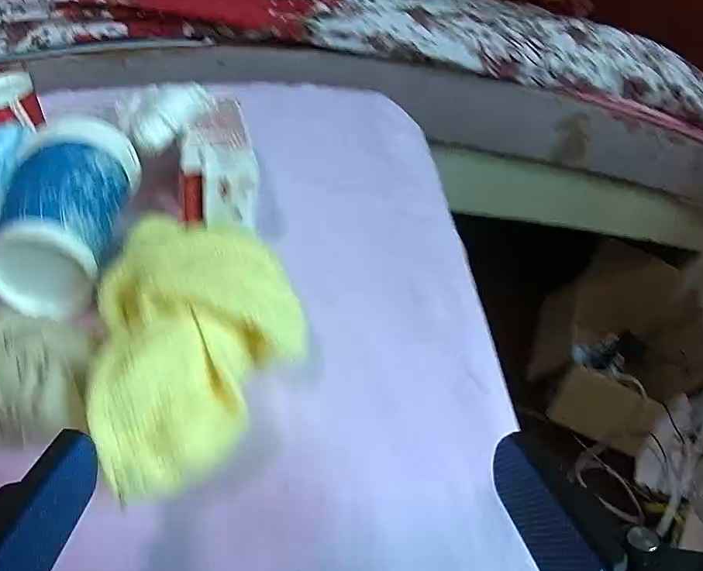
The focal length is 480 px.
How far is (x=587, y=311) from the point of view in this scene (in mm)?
842

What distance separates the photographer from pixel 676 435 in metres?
0.679

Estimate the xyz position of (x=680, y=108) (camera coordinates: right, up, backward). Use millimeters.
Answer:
(510, 268, -564)

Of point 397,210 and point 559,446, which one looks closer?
point 397,210

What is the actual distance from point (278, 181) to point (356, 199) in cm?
5.2

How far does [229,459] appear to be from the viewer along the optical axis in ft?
0.510

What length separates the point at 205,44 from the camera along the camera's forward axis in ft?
1.524

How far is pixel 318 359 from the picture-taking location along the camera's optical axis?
197 millimetres

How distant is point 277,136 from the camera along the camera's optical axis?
35.1 cm

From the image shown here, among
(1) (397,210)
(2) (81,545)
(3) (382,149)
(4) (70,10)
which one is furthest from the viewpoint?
(4) (70,10)

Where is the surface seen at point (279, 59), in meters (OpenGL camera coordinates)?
(-0.073, 0.249, -0.477)

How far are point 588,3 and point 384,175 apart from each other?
3.984ft

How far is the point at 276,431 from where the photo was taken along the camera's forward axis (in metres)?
0.167

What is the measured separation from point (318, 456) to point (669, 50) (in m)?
0.798

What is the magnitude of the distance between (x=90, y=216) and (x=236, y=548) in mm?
149

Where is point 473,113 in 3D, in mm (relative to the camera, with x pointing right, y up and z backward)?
(153, 208, -543)

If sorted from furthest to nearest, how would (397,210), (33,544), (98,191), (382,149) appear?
(382,149) → (397,210) → (98,191) → (33,544)

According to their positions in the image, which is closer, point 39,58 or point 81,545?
point 81,545

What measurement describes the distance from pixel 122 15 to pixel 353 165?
35.7 cm

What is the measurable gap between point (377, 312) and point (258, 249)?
72mm

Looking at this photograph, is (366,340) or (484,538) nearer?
(484,538)

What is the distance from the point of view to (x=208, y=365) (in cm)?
13.8

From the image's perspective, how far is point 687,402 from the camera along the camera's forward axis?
754 millimetres
